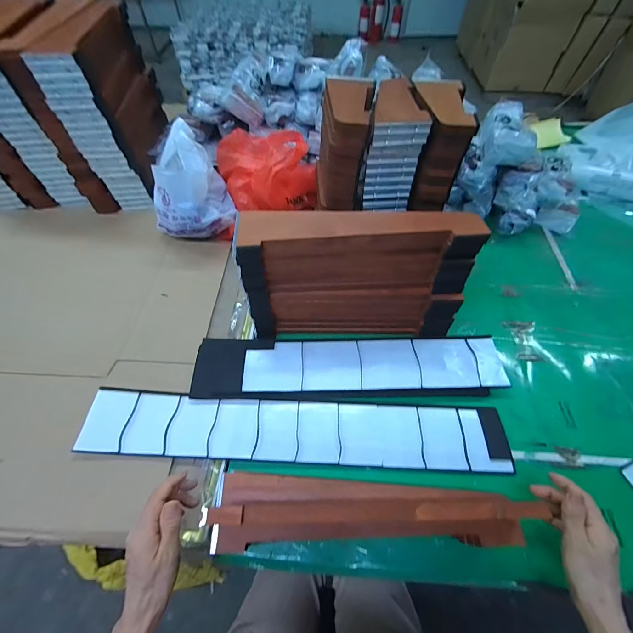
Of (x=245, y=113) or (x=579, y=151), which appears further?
(x=579, y=151)

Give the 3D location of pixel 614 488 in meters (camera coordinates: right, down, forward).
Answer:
(0.430, 0.248, 0.434)

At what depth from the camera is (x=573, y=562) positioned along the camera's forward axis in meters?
0.31

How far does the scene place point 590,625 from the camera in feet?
0.96

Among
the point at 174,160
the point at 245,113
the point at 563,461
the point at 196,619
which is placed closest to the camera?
the point at 563,461

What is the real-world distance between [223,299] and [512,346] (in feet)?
1.85

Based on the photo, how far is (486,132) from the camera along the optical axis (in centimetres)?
64.6

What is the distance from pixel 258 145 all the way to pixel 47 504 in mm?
968

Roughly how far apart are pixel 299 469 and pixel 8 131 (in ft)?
2.85

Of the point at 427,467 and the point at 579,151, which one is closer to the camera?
the point at 427,467

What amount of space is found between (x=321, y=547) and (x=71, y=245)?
0.98 metres

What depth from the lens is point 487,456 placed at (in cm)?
45.2

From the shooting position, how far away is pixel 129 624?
0.28m

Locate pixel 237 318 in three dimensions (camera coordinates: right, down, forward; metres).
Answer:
(-0.155, 0.004, 0.593)

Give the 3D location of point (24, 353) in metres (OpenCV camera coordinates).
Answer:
(-0.800, 0.101, 0.825)

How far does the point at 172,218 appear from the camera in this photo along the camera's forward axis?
0.61 meters

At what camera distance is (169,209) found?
23.38 inches

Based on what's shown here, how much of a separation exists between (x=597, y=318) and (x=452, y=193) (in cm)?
39.6

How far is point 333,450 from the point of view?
456mm

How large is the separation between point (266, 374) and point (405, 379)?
0.767 feet

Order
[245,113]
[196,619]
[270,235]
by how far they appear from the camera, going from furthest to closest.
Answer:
[196,619], [245,113], [270,235]

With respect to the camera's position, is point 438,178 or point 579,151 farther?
point 579,151

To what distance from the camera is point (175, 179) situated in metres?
0.56
